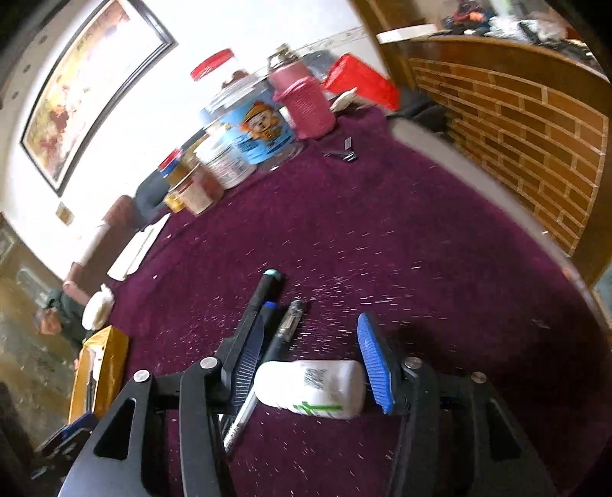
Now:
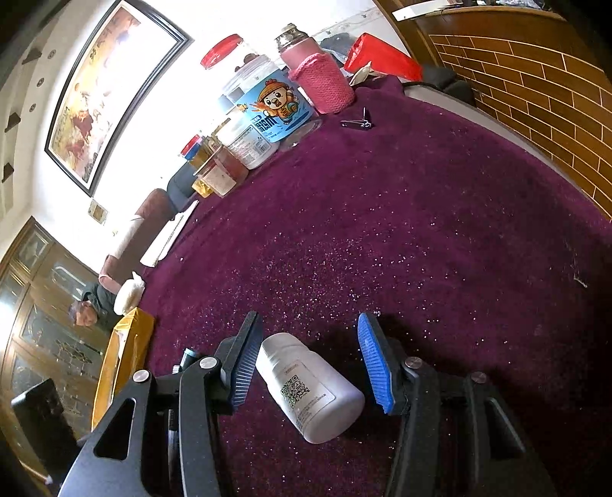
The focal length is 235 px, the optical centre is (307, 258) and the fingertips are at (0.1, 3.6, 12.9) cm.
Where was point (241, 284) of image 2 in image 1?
[225, 312]
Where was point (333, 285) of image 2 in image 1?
[323, 320]
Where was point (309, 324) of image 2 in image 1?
[303, 354]
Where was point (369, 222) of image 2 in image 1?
[355, 262]
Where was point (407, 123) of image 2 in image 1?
[391, 163]
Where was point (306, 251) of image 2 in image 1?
[293, 285]
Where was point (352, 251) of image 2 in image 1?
[340, 289]
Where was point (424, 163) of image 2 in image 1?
[407, 206]
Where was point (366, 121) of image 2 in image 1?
[349, 154]
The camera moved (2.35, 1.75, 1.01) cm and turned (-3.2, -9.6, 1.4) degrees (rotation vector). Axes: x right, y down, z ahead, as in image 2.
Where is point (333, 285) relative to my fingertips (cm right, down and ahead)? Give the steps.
Same point in image 1: (323, 320)
Lens distortion: small
With the camera's turn undone = (323, 320) rotated by (3.2, 9.6, -1.4) degrees = (364, 307)
Disparity in x = 364 - 333 = 31 px
Pixels from centre = 364 - 307 = 57 px
Depth = (focal length * move right - pixels from centre * move ahead) / disparity = (235 * 2.35 - 57 * 1.01) / 31 = (552.25 - 57.57) / 31 = 494.68 / 31 = 16.0 cm
Right of the camera = (x - centre x) * depth / focal length = (333 - 307) * 16.0 / 235 = 1.8 cm
Down from the camera = (y - centre y) * depth / focal length = (285 - 258) * 16.0 / 235 = 1.8 cm
From the fingertips = (right, down, depth) - fingertips = (1.8, 1.8, 16.0) - (0.1, 3.6, 12.9) = (1.7, -1.8, 3.1) cm
Between the fingers? no
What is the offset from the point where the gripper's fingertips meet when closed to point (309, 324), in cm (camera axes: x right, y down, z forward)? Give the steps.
Same point in image 1: (303, 354)
Lens distortion: small
With the camera's turn undone = (303, 354) rotated by (3.2, 9.6, -1.4) degrees = (345, 340)
Disparity in x = 345 - 309 = 36 px
Pixels from centre = 345 - 307 = 38 px
Depth = (focal length * move right - pixels from centre * move ahead) / disparity = (235 * 2.35 - 38 * 1.01) / 36 = (552.25 - 38.38) / 36 = 513.87 / 36 = 14.3 cm
Right of the camera = (x - centre x) * depth / focal length = (309 - 307) * 14.3 / 235 = 0.1 cm
Down from the camera = (y - centre y) * depth / focal length = (324 - 258) * 14.3 / 235 = 4.0 cm
From the fingertips = (right, down, depth) - fingertips = (0.1, 4.0, 14.3) - (0.1, 3.6, 12.9) = (0.0, 0.4, 1.4) cm
Between the fingers? maybe
